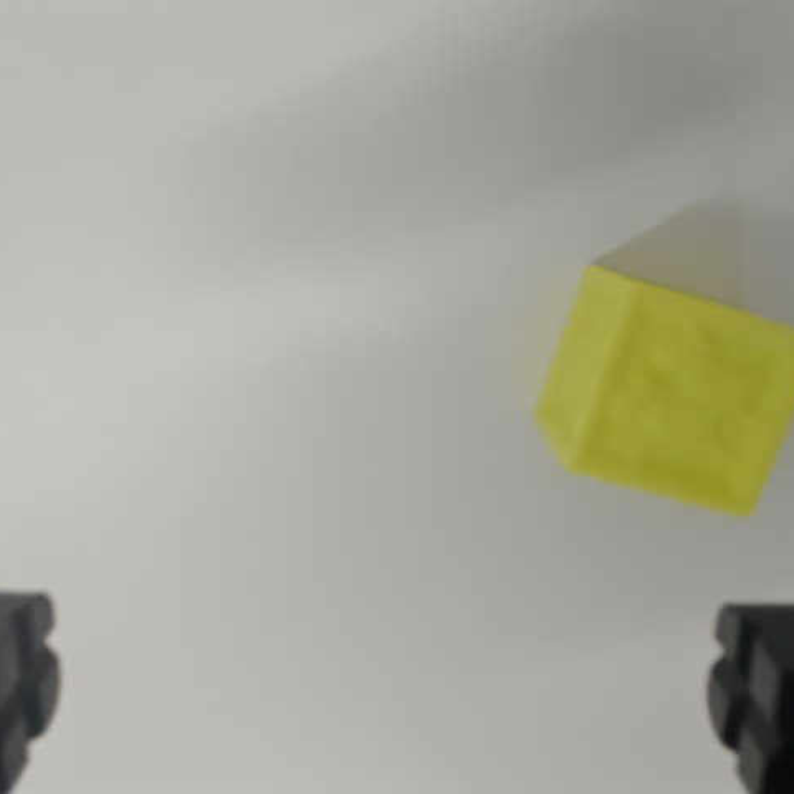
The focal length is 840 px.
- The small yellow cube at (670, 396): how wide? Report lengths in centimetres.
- 7.0 centimetres
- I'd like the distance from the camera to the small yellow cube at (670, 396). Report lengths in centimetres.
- 22.8 centimetres
